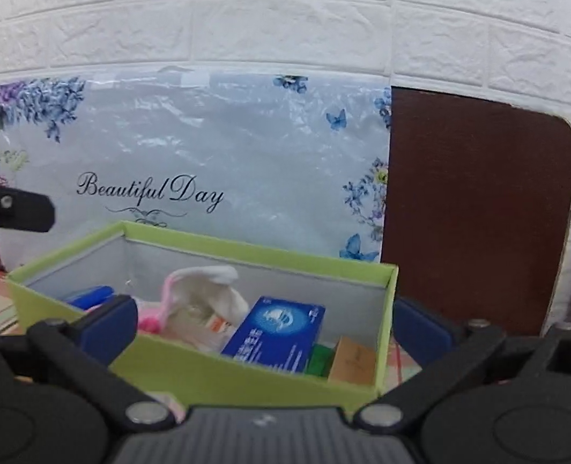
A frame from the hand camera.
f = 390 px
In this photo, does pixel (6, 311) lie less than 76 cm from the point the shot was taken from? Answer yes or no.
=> yes
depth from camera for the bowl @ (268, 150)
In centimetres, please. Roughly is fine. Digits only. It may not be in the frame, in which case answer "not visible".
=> not visible
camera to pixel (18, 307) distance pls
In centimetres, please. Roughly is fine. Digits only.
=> 26
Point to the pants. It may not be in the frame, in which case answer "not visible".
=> not visible
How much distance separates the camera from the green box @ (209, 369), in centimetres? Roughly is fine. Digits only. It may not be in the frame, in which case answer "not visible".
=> 21
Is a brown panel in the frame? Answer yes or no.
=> yes
